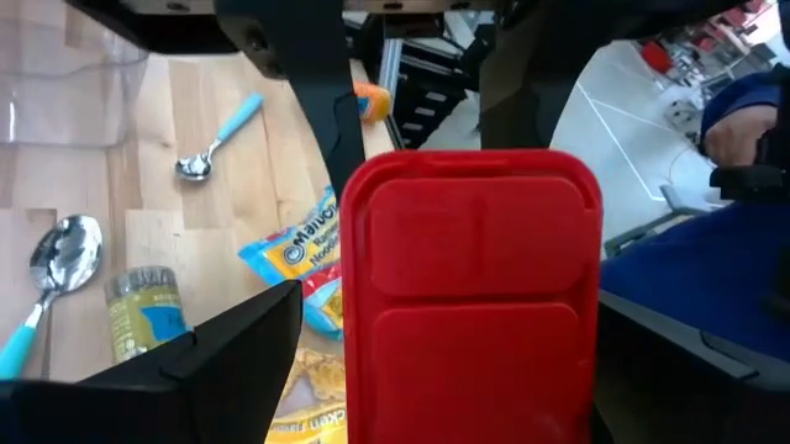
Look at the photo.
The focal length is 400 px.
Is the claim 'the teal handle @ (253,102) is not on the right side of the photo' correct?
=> yes
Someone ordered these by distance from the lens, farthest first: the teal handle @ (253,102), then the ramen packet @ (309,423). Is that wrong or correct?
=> correct
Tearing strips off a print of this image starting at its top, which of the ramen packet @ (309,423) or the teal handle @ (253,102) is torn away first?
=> the teal handle
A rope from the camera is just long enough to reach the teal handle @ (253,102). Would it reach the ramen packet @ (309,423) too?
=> yes
